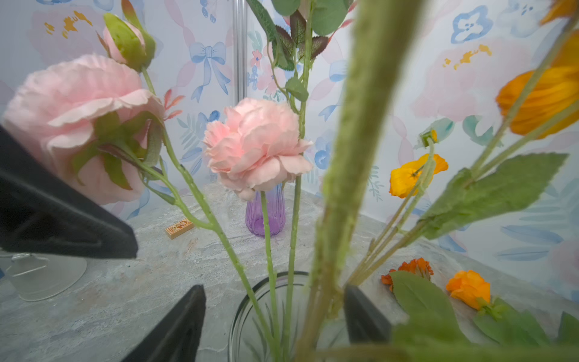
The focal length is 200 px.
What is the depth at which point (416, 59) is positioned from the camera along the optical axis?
18.83 inches

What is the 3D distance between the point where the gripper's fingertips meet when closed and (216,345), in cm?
30.4

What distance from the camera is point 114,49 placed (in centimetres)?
12.2

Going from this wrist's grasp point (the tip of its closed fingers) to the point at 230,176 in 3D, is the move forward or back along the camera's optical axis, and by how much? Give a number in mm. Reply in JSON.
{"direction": "forward", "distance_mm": 40}

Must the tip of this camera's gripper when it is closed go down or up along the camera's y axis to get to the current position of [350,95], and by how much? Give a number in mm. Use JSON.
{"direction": "up", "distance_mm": 83}

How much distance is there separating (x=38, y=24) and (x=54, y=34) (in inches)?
0.81

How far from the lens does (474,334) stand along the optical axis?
1.186ft

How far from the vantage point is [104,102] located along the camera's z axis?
0.317 feet

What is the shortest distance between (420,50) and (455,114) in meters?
0.160

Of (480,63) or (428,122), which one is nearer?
(480,63)

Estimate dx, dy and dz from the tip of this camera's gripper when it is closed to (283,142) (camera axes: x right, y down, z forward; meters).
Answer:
(0.004, -0.074, 0.038)

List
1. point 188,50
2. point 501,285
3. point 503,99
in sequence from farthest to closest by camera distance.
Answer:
point 188,50
point 501,285
point 503,99

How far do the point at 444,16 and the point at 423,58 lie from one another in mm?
74

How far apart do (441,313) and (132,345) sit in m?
0.519

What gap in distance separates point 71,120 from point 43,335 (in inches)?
16.78

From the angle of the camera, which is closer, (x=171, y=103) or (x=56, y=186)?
(x=56, y=186)

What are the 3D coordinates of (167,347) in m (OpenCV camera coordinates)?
(-0.034, 0.049, 0.064)

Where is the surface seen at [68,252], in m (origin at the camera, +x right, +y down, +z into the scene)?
(-0.096, 0.031, 0.093)

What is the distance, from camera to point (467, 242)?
522 mm

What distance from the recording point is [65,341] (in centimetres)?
30.5

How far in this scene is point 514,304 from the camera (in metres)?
0.422

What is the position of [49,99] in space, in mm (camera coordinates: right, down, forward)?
(-102, -34, 90)

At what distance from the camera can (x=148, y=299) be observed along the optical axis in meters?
0.370

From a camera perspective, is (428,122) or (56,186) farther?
(428,122)

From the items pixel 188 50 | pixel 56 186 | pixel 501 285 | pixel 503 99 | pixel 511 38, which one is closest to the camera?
pixel 56 186

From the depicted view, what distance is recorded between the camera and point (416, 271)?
0.390m

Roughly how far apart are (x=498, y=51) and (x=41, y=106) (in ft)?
2.170
